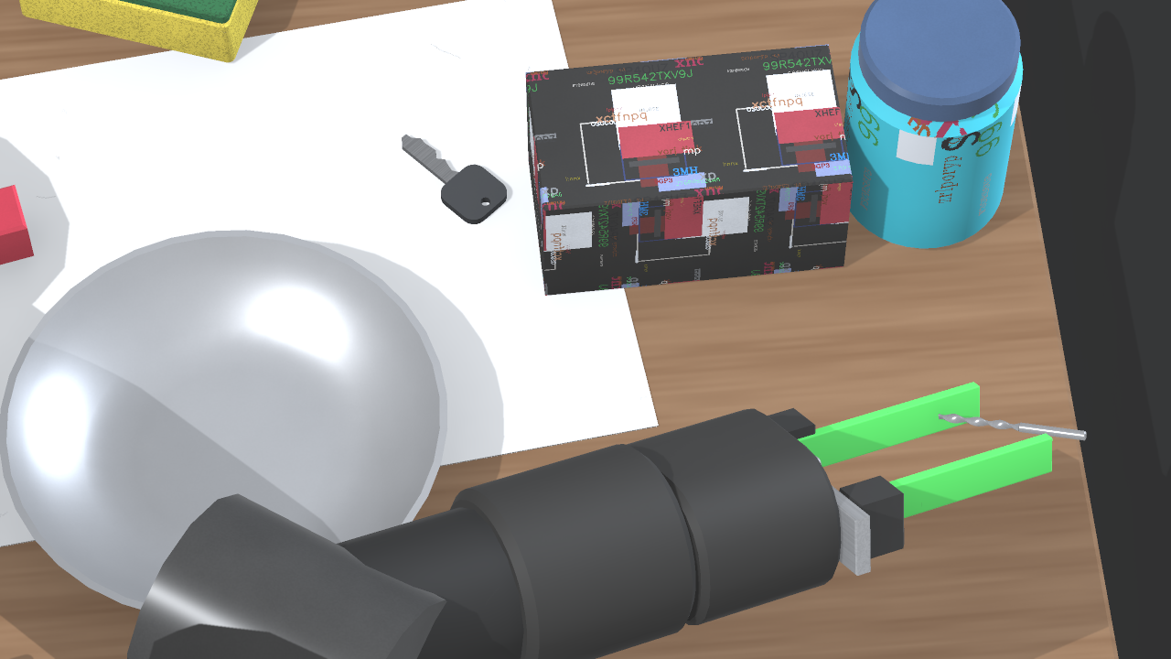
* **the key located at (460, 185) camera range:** 1.50 meters.
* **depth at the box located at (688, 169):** 1.43 meters.
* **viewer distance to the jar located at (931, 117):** 1.41 meters.
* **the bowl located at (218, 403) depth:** 1.45 meters.
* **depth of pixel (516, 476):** 1.21 meters.
